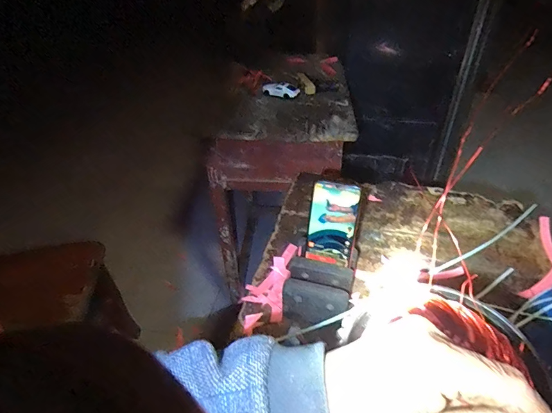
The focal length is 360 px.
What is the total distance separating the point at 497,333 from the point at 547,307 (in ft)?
1.179

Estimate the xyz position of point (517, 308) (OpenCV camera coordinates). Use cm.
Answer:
(39.4, 16.6, 58.8)

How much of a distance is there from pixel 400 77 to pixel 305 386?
1.183 meters

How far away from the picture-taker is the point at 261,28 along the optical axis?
1230mm

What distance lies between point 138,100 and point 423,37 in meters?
0.954

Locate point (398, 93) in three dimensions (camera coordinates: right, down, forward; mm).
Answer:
(416, -383, 1227)

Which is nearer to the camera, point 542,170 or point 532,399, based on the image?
point 532,399

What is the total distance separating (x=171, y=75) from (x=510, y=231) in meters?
1.063

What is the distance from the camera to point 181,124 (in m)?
1.551

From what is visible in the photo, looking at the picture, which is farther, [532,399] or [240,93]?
[240,93]

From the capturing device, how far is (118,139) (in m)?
1.342

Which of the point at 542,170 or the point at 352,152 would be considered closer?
the point at 352,152

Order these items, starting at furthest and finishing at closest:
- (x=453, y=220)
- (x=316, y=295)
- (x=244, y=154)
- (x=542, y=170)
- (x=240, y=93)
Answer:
(x=542, y=170) → (x=240, y=93) → (x=244, y=154) → (x=453, y=220) → (x=316, y=295)

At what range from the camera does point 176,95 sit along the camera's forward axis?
4.528 ft

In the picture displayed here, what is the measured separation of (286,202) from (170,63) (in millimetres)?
660

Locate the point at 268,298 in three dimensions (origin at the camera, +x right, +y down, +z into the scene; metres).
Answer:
(-0.013, 0.162, 0.635)

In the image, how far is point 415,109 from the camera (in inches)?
48.60

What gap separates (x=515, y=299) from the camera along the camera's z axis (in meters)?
0.606

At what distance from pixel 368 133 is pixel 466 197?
0.563 metres

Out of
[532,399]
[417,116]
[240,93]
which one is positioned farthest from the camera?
[417,116]

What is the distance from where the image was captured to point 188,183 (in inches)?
65.78

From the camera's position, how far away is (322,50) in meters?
1.198

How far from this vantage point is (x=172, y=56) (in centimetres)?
111.0
